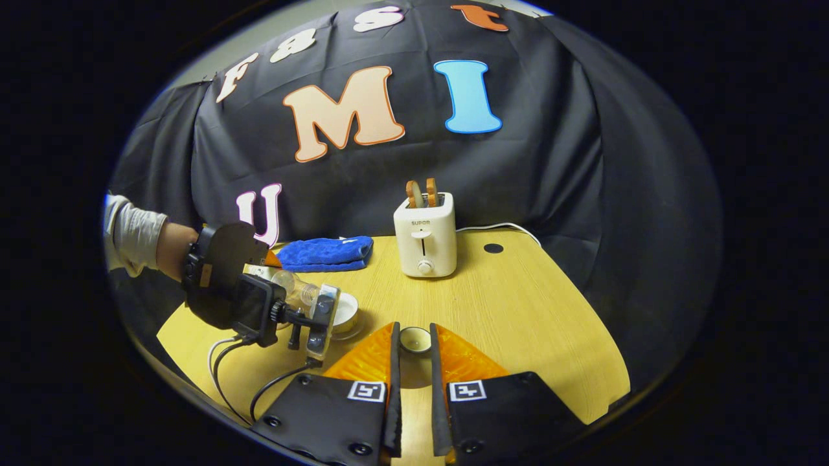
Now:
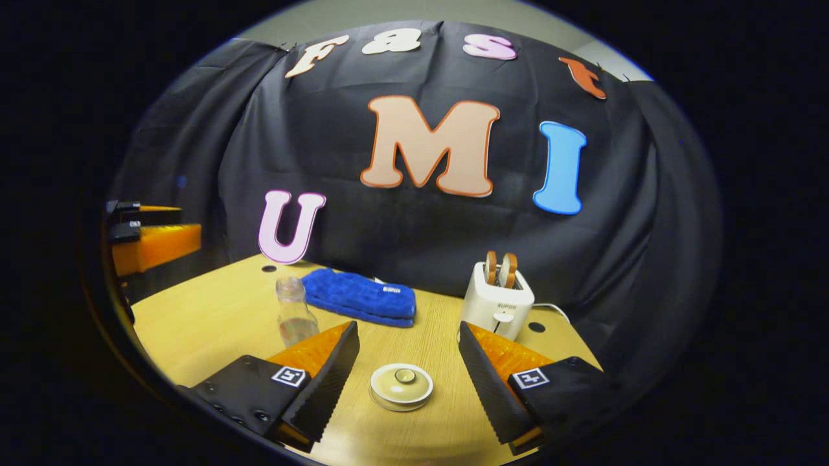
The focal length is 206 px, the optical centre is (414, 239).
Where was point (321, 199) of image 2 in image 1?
[277, 187]
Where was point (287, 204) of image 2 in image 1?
[254, 201]
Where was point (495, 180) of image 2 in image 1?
[405, 122]
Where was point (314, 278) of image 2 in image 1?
[286, 250]
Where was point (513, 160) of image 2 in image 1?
[416, 101]
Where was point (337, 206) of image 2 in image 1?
[290, 187]
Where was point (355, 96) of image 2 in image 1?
[274, 99]
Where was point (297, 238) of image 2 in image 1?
[269, 224]
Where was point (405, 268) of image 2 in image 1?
[361, 222]
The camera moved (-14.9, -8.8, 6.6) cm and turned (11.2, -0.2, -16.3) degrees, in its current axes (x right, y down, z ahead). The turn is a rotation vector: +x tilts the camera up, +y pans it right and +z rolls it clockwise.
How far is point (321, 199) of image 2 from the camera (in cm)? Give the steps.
Match in image 1: (277, 187)
Lens distortion: too large to triangulate
Depth ~ 62.7 cm
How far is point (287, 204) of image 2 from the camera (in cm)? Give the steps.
Match in image 1: (254, 201)
Lens distortion: too large to triangulate
Depth ~ 64.1 cm
